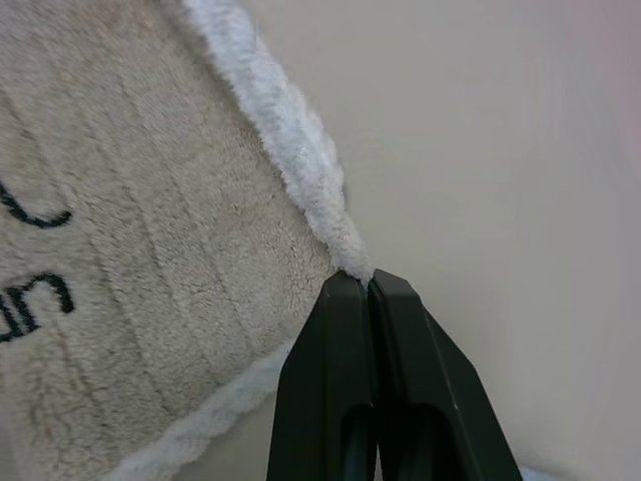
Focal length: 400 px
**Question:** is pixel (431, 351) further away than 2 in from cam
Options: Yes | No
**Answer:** Yes

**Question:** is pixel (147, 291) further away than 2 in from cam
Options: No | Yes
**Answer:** Yes

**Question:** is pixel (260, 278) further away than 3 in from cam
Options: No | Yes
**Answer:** Yes

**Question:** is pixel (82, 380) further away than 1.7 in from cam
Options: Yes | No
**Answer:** Yes

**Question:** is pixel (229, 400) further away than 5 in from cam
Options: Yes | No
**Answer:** No

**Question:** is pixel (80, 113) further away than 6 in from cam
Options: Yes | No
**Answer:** No

